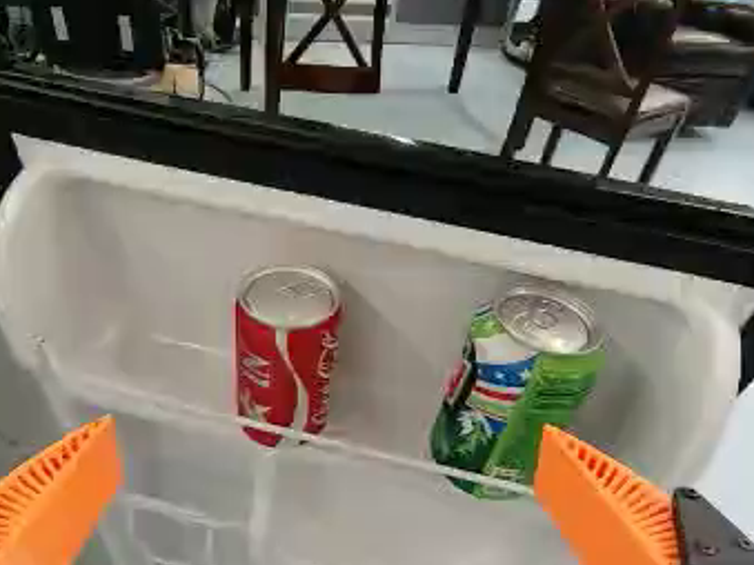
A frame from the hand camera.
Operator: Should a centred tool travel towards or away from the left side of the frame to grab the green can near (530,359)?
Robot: away from
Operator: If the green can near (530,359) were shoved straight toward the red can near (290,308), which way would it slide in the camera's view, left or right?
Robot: left
